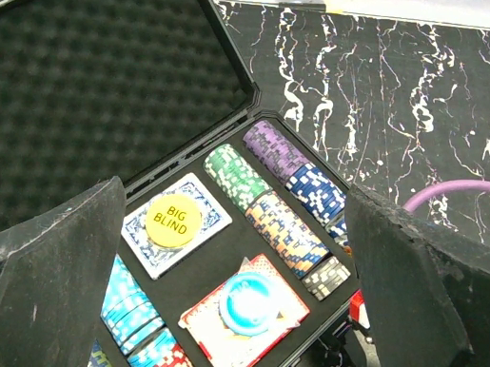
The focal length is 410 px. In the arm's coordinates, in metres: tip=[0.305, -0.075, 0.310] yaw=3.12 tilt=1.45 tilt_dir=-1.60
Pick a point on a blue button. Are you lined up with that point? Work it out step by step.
Blue button: at (251, 305)
Going straight down, the gripper lands at: (222, 309)
Gap right in the picture ≈ 0.024 m
Gap up in the picture ≈ 0.003 m
Picture right, in the arm's axes = (cos(yaw), sin(yaw)) = (cos(3.12), sin(3.12)) = (-1.000, 0.022)
Picture up, in the arm's axes = (-sin(yaw), cos(yaw)) = (-0.022, -1.000)
Move = gap right · picture right + gap up · picture up = 0.024 · (-1.000, 0.022) + 0.003 · (-0.022, -1.000) = (-0.024, -0.002) m
New position = tip + move = (0.305, -0.075) + (-0.024, -0.002) = (0.281, -0.077) m
Distance to move = √((-0.024)² + (-0.002)²) = 0.024 m
Lined up (within 0.02 m)? 0.024 ≥ 0.02, so no
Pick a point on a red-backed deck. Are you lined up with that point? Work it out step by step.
Red-backed deck: at (204, 321)
Going straight down, the gripper lands at: (222, 309)
Gap right in the picture ≈ -0.015 m
Gap up in the picture ≈ -0.007 m
Picture right, in the arm's axes = (cos(yaw), sin(yaw)) = (cos(3.12), sin(3.12)) = (-1.000, 0.022)
Picture up, in the arm's axes = (-sin(yaw), cos(yaw)) = (-0.022, -1.000)
Move = gap right · picture right + gap up · picture up = -0.015 · (-1.000, 0.022) + (-0.007) · (-0.022, -1.000) = (0.015, 0.007) m
New position = tip + move = (0.305, -0.075) + (0.015, 0.007) = (0.320, -0.068) m
Distance to move = √(0.015² + 0.007²) = 0.017 m
Lined up (within 0.02 m)? 0.017 < 0.02, so yes
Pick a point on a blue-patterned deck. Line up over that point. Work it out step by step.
Blue-patterned deck: at (209, 207)
Going straight down, the gripper lands at: (222, 309)
Gap right in the picture ≈ -0.014 m
Gap up in the picture ≈ 0.096 m
Picture right, in the arm's axes = (cos(yaw), sin(yaw)) = (cos(3.12), sin(3.12)) = (-1.000, 0.022)
Picture up, in the arm's axes = (-sin(yaw), cos(yaw)) = (-0.022, -1.000)
Move = gap right · picture right + gap up · picture up = -0.014 · (-1.000, 0.022) + 0.096 · (-0.022, -1.000) = (0.012, -0.096) m
New position = tip + move = (0.305, -0.075) + (0.012, -0.096) = (0.317, -0.171) m
Distance to move = √(0.012² + (-0.096)²) = 0.097 m
Lined up before moving (within 0.02 m)? 0.097 ≥ 0.02, so no
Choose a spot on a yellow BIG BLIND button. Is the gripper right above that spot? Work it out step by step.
Yellow BIG BLIND button: at (173, 221)
Going straight down, the gripper lands at: (222, 309)
Gap right in the picture ≈ -0.046 m
Gap up in the picture ≈ 0.076 m
Picture right, in the arm's axes = (cos(yaw), sin(yaw)) = (cos(3.12), sin(3.12)) = (-1.000, 0.022)
Picture up, in the arm's axes = (-sin(yaw), cos(yaw)) = (-0.022, -1.000)
Move = gap right · picture right + gap up · picture up = -0.046 · (-1.000, 0.022) + 0.076 · (-0.022, -1.000) = (0.044, -0.077) m
New position = tip + move = (0.305, -0.075) + (0.044, -0.077) = (0.349, -0.152) m
Distance to move = √(0.044² + (-0.077)²) = 0.089 m
Lined up (within 0.02 m)? 0.089 ≥ 0.02, so no
